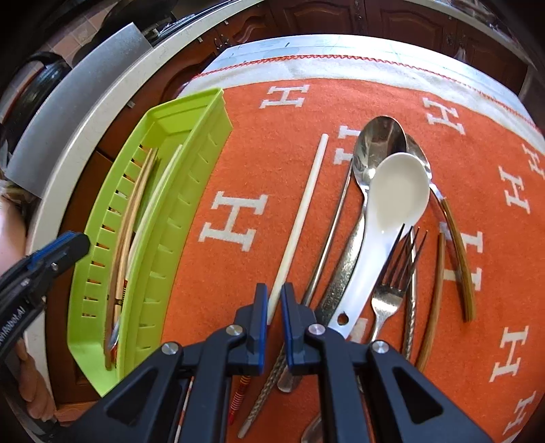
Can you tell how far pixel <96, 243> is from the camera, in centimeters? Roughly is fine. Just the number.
16
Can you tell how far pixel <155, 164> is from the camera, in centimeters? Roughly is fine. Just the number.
21
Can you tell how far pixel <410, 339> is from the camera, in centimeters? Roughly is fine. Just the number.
9
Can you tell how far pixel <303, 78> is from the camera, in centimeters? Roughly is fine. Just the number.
20
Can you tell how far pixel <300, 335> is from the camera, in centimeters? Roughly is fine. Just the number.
8
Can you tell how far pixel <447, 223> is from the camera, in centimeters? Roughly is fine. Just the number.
10
